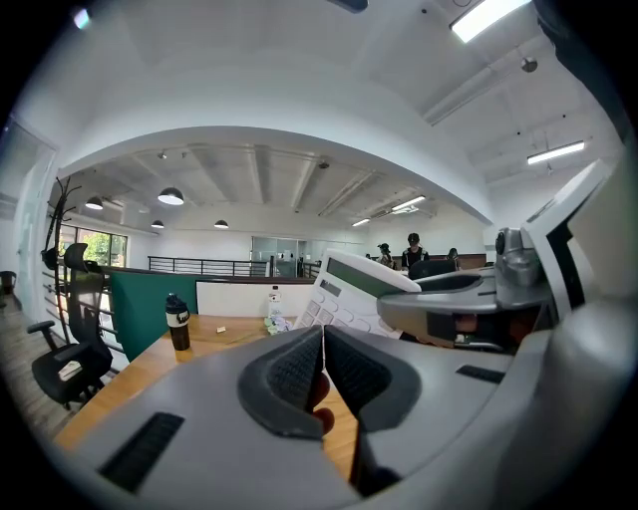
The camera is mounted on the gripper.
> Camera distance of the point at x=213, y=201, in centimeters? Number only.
466.5
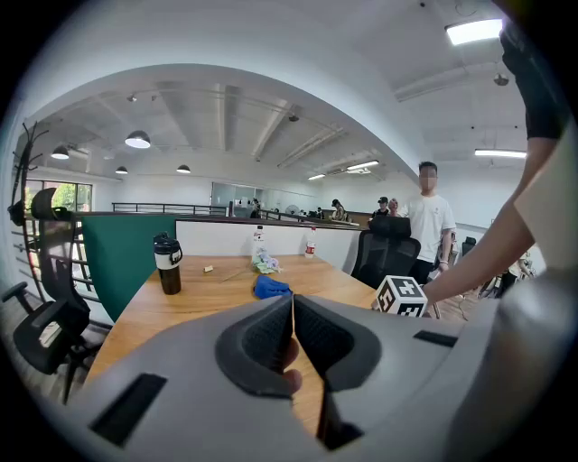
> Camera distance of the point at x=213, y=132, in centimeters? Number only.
344.6
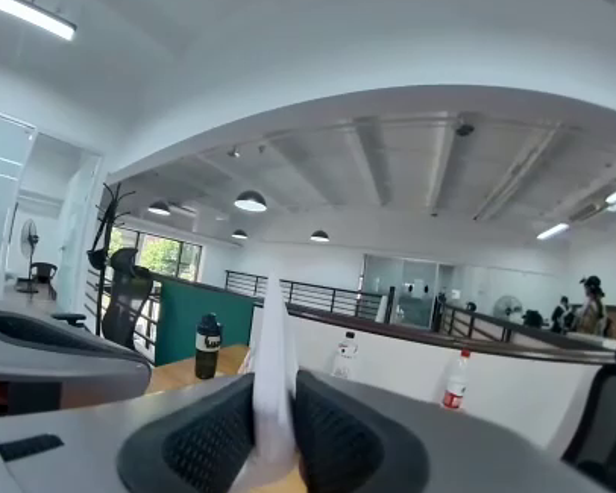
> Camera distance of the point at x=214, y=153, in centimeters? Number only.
402.6
